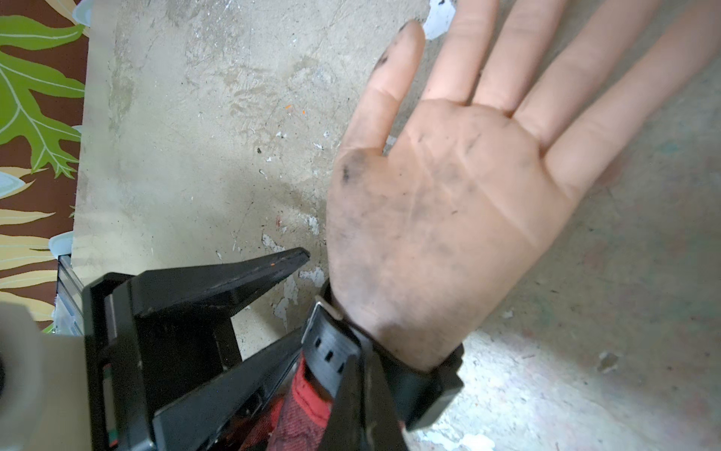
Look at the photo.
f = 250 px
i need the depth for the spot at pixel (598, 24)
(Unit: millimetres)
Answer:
I'd estimate 86 millimetres.
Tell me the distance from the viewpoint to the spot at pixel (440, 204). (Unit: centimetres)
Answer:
9.6 centimetres or so.
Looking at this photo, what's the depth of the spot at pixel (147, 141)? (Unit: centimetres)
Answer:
About 30.6 centimetres.
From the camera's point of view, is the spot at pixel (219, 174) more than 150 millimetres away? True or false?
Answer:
true
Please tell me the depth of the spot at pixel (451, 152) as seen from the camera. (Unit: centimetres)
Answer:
About 9.6 centimetres.
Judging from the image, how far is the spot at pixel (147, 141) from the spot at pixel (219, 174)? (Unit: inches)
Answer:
Just about 6.0 inches.
